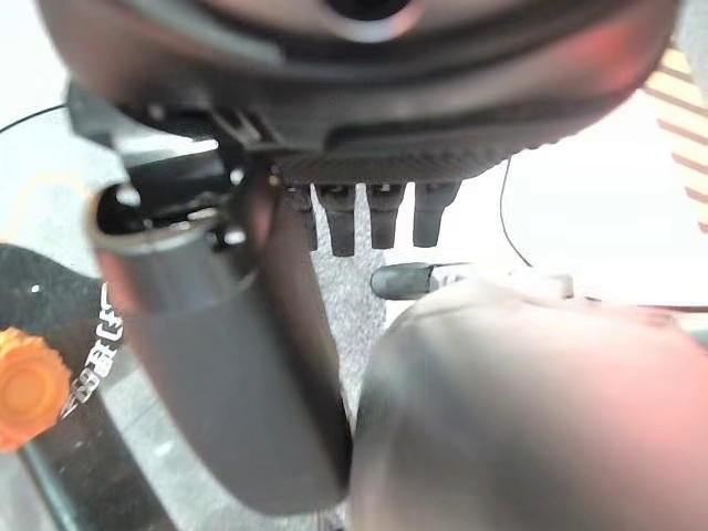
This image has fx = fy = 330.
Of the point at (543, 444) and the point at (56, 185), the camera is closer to the point at (543, 444).
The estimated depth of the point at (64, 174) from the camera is 22.5 cm.
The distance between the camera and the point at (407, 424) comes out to 7.8 cm.
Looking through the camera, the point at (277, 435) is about 6.8 cm away.
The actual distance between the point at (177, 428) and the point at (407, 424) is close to 5.0 cm.
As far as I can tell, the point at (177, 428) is 6.8 cm from the camera.
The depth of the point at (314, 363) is 6.8 cm.
